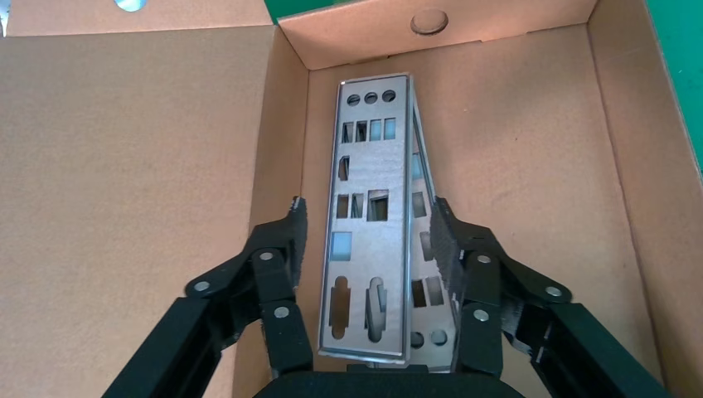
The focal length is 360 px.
Would you say the surface at column 507, row 113 or the surface at column 571, row 249 is farther from the camera? The surface at column 507, row 113
Quick one: the surface at column 293, row 94 or the surface at column 516, row 371, which is farther out from the camera? The surface at column 293, row 94
If I'm looking through this camera, how far away is the surface at column 31, row 172? 21 cm
Looking at this photo, what's the depth of the surface at column 571, row 224? 19 cm
